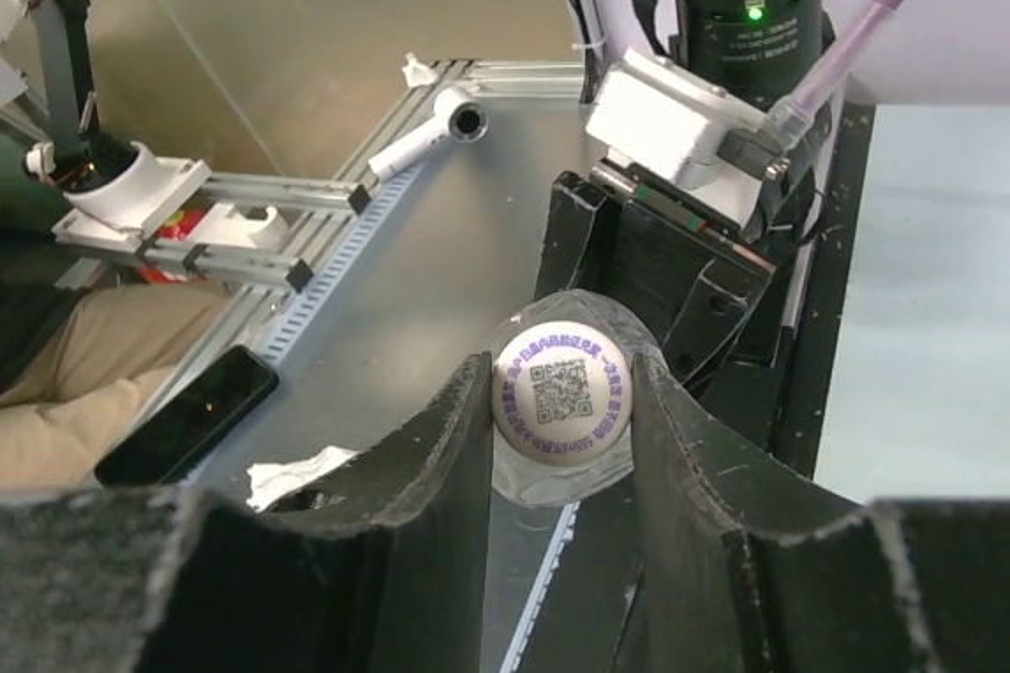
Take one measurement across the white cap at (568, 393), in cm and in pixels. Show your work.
Actual size: about 2.7 cm
Edge pixels: (494, 393), (631, 393)
Apparent size = 631 - 494 = 137 px
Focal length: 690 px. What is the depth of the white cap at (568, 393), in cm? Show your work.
Depth = focal length * actual size / apparent size = 690 * 2.7 / 137 = 13.6 cm
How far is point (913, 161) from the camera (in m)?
0.658
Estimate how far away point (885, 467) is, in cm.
47.2
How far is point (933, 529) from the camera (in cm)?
3.4
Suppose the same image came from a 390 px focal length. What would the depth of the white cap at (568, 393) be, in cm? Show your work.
Depth = focal length * actual size / apparent size = 390 * 2.7 / 137 = 7.7 cm
